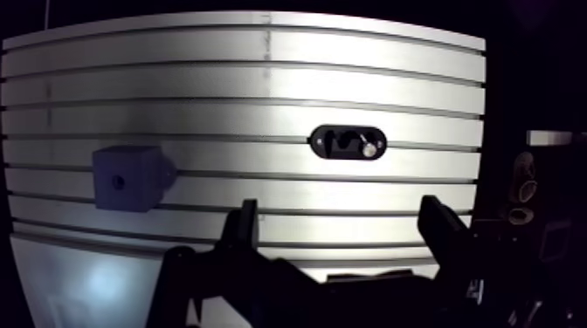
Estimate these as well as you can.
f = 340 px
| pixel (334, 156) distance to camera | 0.436 m |
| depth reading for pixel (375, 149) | 0.398 m |
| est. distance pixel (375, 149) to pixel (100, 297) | 0.490 m |
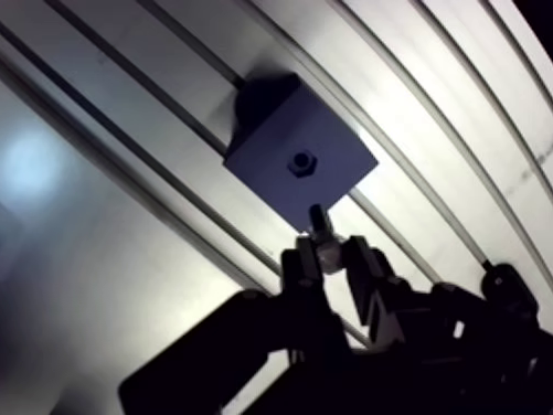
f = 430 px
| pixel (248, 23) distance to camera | 0.303 m |
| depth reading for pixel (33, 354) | 0.429 m |
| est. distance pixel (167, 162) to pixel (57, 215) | 0.118 m |
